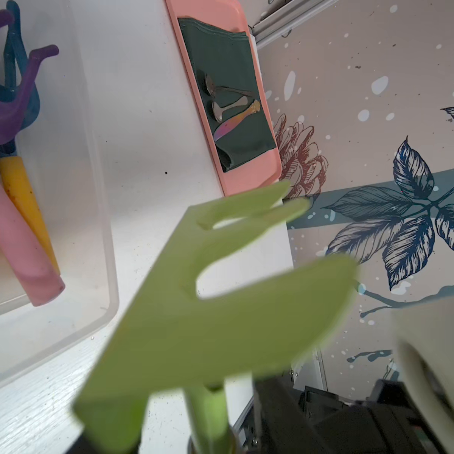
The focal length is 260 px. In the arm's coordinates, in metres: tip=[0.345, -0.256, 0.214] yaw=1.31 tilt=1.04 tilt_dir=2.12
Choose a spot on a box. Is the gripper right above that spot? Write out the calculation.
Box: pixel (110, 275)
Where the gripper would land: (24, 317)
Gap right in the picture ≈ 0.079 m
Gap up in the picture ≈ 0.034 m
Picture right, in the arm's axes = (cos(yaw), sin(yaw)) = (cos(1.31), sin(1.31)) = (0.258, 0.966)
Picture up, in the arm's axes = (-sin(yaw), cos(yaw)) = (-0.966, 0.258)
Move = gap right × picture right + gap up × picture up = 0.079 × (0.258, 0.966) + 0.034 × (-0.966, 0.258) = (-0.012, 0.085) m
Target = tip + move = (0.345, -0.256) + (-0.012, 0.085) = (0.333, -0.171) m
Distance to move = √((-0.012)² + 0.085²) = 0.086 m
Lined up (within 0.02 m)? 0.086 ≥ 0.02, so no
